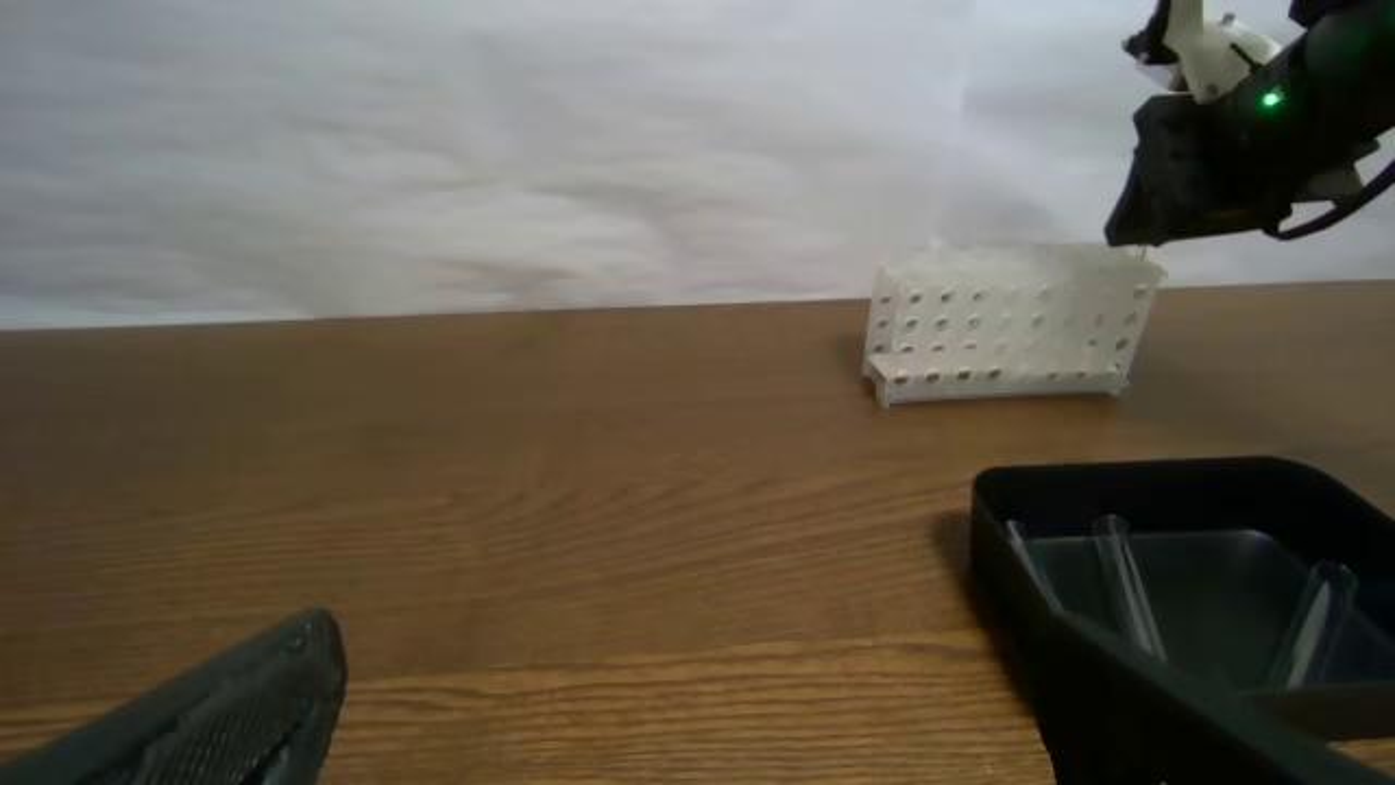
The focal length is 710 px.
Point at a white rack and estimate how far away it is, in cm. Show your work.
Pixel: (1010, 319)
Opposite edges: (869, 328), (1147, 318)
Apparent size = sqrt((1147 - 869)**2 + (328 - 318)**2) = 278 px
Actual size ~ 19.3 cm
Distance = focal length * actual size / apparent size = 710 * 19.3 / 278 = 49.3 cm
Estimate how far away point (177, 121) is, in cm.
52.3
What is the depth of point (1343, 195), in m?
0.334
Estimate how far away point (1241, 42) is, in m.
0.367
